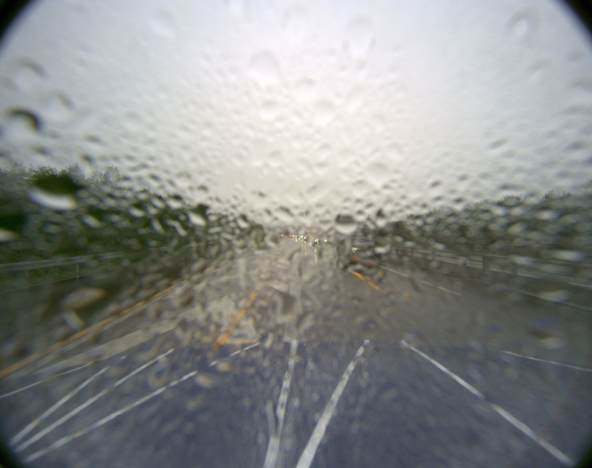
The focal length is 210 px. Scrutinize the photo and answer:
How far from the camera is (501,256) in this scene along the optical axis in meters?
13.1

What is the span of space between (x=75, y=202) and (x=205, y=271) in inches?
509

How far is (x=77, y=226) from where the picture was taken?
13.5 meters

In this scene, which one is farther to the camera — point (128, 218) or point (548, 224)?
point (548, 224)

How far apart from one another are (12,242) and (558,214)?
2213 inches

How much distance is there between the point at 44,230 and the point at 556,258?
27723 millimetres

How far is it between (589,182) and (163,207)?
55.0 metres

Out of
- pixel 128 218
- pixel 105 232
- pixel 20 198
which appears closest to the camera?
pixel 20 198

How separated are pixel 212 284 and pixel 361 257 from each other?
706 centimetres

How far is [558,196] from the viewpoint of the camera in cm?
3086

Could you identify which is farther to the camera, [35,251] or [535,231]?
[535,231]

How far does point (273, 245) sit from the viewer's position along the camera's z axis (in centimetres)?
3015

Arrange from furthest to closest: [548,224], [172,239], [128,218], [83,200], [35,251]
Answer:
[548,224], [172,239], [128,218], [83,200], [35,251]

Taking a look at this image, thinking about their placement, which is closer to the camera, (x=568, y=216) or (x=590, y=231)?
(x=590, y=231)

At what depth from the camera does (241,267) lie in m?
11.0

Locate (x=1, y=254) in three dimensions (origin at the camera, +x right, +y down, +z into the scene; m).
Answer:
(-14.44, 0.91, 10.17)

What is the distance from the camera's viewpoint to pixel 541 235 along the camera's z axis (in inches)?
1264

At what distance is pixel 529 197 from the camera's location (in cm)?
3548

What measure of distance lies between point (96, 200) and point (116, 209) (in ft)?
4.32

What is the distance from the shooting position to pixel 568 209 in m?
28.8

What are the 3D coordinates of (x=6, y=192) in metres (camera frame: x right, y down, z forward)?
(-14.04, -2.13, 10.03)

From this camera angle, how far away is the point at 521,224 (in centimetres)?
3446

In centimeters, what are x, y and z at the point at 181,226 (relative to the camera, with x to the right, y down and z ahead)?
(-1650, -146, 2957)
